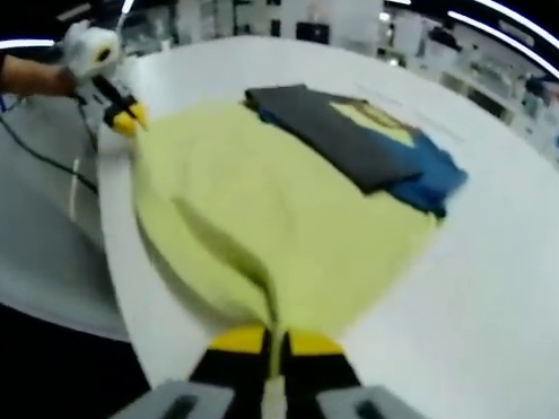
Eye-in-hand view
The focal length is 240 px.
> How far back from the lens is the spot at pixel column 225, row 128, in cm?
28.9 centimeters
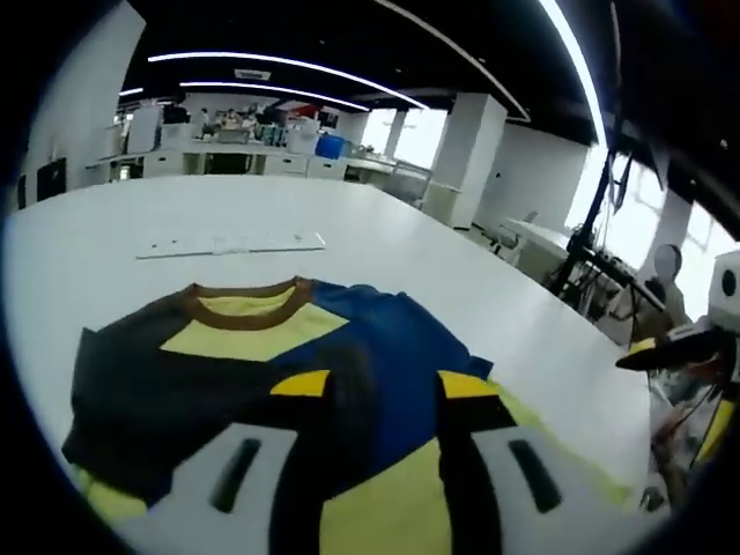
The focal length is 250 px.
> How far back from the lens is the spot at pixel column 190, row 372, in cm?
12.5 centimeters
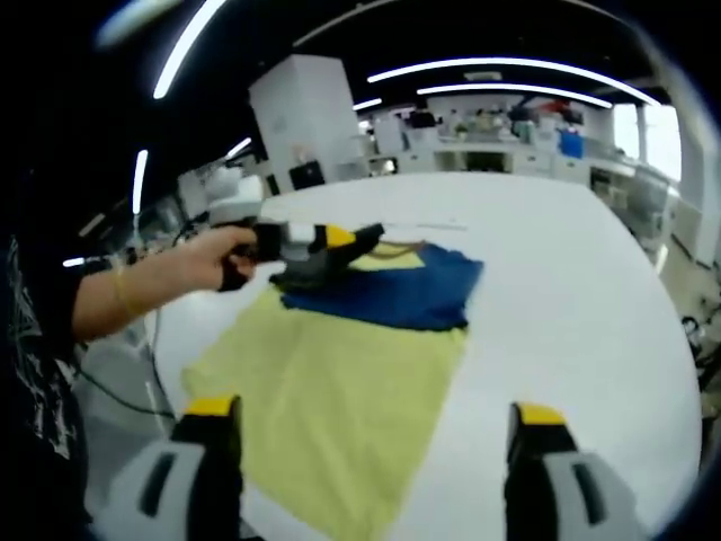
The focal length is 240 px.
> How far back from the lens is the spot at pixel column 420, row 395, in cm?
20.2 centimeters
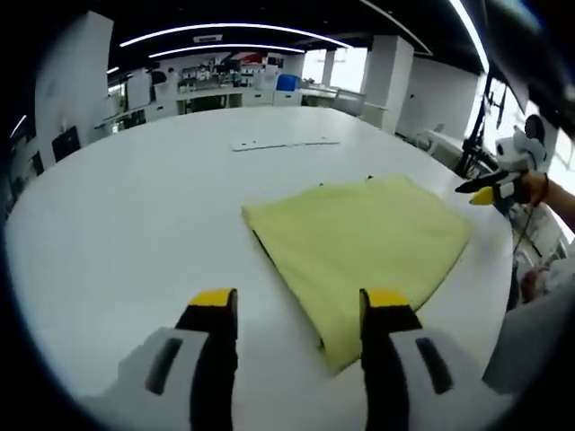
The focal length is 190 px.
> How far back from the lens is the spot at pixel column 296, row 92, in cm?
213.1 centimeters
